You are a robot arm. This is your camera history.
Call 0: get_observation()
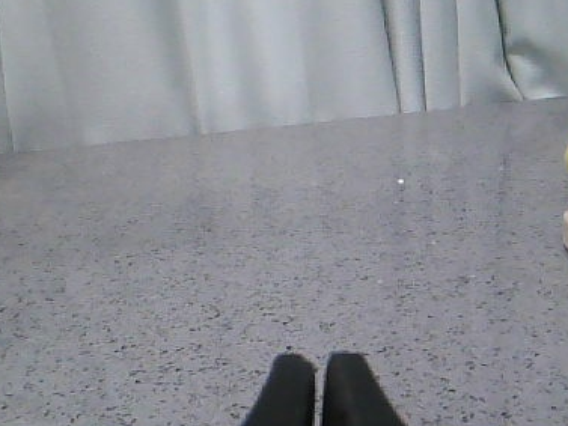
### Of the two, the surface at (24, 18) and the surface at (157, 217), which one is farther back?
My answer is the surface at (24, 18).

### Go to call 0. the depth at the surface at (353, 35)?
Around 68.5cm.

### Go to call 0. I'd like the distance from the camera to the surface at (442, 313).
I'd estimate 34.0cm.

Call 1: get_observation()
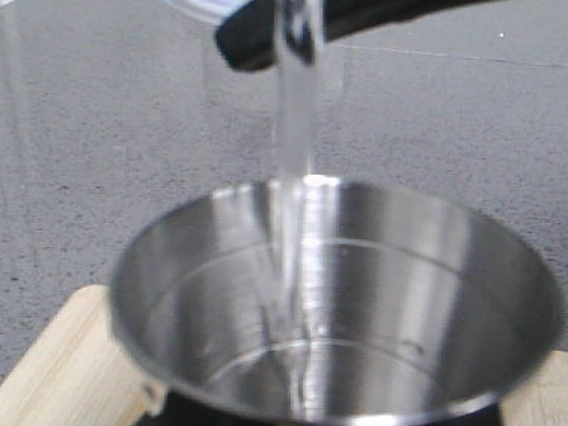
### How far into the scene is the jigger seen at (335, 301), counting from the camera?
I'd estimate 10.4cm.

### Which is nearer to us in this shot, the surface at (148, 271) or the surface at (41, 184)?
The surface at (148, 271) is the nearer one.

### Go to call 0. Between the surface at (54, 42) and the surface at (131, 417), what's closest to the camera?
Pretty sure it's the surface at (131, 417).

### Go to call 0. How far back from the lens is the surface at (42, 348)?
Roughly 36.0cm from the viewpoint.

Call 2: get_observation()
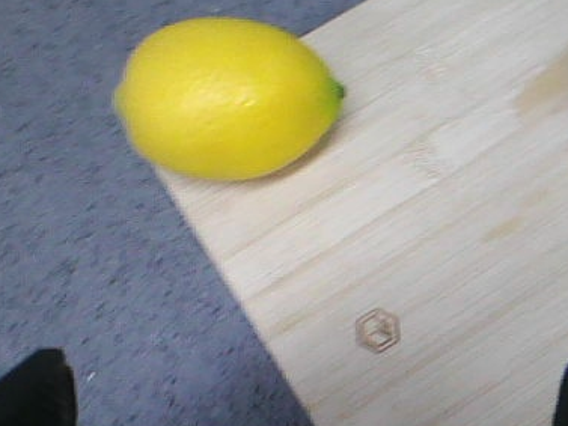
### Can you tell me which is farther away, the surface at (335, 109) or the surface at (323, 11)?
That's the surface at (323, 11).

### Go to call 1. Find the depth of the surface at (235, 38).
I'd say 9.8cm.

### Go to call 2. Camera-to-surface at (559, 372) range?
Roughly 26.8cm.

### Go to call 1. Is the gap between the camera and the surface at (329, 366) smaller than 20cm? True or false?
true

